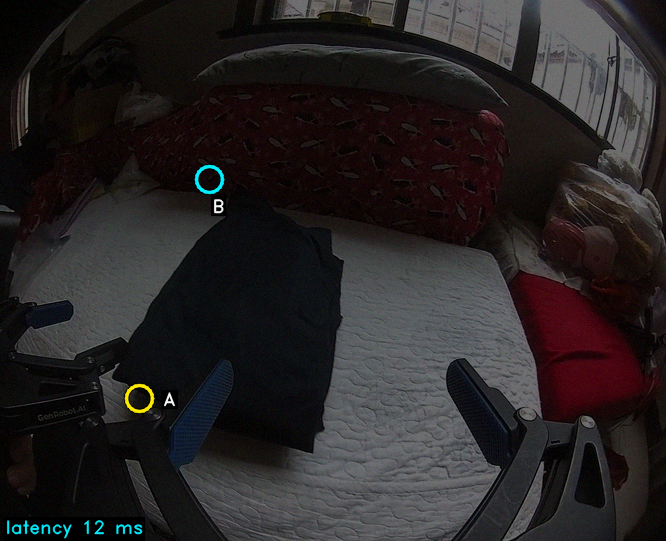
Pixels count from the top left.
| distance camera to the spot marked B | 0.616 m |
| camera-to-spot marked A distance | 0.220 m |
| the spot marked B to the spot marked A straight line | 0.599 m |
